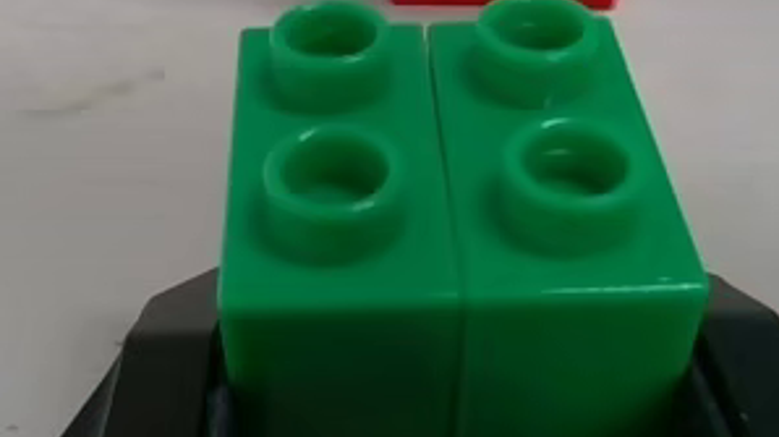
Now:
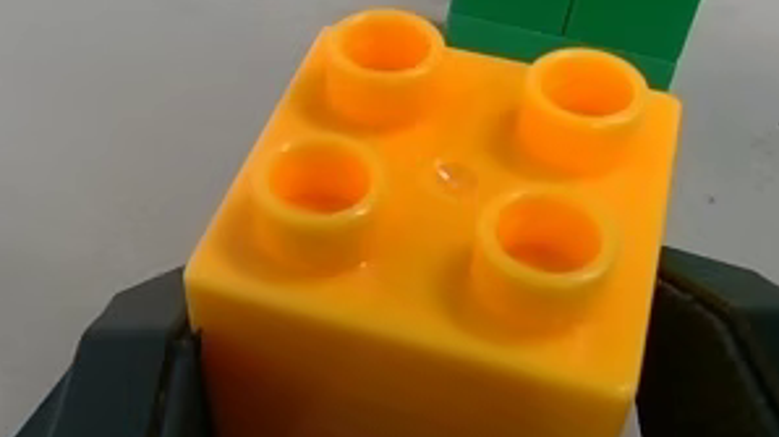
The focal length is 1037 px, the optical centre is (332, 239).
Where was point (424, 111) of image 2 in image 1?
moved
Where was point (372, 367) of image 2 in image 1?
moved
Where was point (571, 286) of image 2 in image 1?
moved
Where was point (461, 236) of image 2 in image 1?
moved
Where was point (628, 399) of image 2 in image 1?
on the gripper
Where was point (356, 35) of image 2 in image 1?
moved
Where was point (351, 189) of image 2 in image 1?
moved
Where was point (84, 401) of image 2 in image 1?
on the gripper
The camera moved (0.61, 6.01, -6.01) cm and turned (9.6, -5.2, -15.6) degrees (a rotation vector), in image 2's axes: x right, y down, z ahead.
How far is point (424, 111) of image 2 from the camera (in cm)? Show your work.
Match in image 1: it moved, so can't triangulate
Depth ≈ 8.7 cm
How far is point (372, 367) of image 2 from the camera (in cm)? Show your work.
Match in image 1: it moved, so can't triangulate
Depth ≈ 7.4 cm
